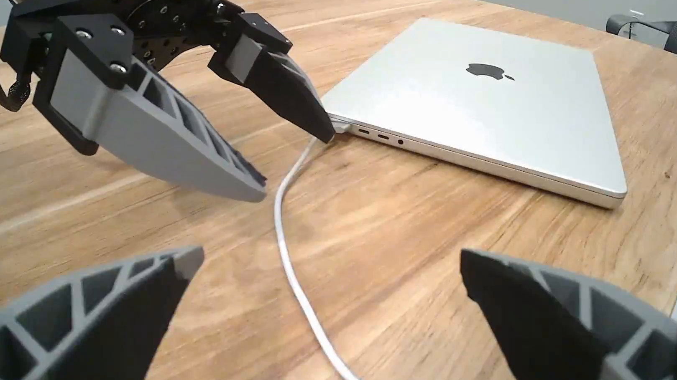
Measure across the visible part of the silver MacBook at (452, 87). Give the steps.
True span ≈ 21.8 cm
Edge pixels: (365, 62), (614, 134)
Span in the image = √((614 - 365)² + (134 - 62)²) = 259 px
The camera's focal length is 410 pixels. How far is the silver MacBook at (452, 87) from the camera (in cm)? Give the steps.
Depth = focal length · true span / span in the image = 410 · 21.8 / 259 = 34.5 cm
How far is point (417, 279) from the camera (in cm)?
19.3
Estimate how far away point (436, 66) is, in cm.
38.7
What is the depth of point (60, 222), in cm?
21.3
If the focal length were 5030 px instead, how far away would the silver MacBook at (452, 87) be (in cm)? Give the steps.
Depth = focal length · true span / span in the image = 5030 · 21.8 / 259 = 423.4 cm
